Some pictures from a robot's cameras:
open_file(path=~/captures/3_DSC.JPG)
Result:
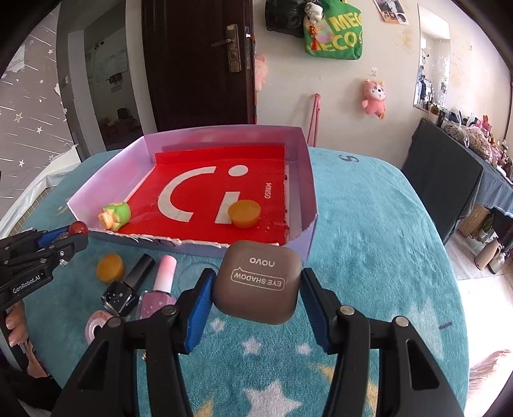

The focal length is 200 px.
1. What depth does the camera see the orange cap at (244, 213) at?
8.5 inches.
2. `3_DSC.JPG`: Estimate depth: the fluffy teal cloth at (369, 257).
7.4 inches.
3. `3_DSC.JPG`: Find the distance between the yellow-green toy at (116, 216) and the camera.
8.0 inches.
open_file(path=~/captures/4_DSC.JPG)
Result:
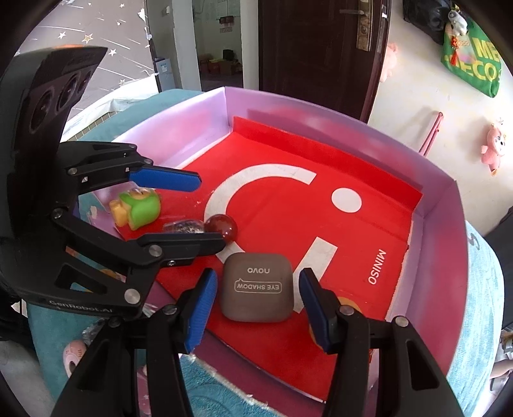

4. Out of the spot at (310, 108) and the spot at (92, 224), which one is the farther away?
The spot at (310, 108).
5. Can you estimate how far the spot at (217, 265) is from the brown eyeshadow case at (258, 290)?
1.7 inches.
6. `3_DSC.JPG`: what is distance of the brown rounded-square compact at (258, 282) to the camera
4.1 inches.
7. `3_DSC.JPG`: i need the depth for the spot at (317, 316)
3.0 inches.
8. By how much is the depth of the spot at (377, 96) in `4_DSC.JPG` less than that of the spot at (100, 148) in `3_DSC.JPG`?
35.8 inches.
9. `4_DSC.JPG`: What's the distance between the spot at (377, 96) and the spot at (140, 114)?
42.4 inches.
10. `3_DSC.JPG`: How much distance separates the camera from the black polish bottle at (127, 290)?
5.8 inches.
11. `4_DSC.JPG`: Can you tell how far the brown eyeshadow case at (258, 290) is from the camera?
4.6 inches.
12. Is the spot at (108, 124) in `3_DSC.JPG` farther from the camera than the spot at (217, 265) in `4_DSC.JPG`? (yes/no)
Yes.
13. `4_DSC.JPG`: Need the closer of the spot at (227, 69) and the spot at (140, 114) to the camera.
The spot at (140, 114).
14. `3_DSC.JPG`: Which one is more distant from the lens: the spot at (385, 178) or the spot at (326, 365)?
The spot at (385, 178).
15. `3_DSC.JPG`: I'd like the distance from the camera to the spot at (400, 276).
6.5 inches.
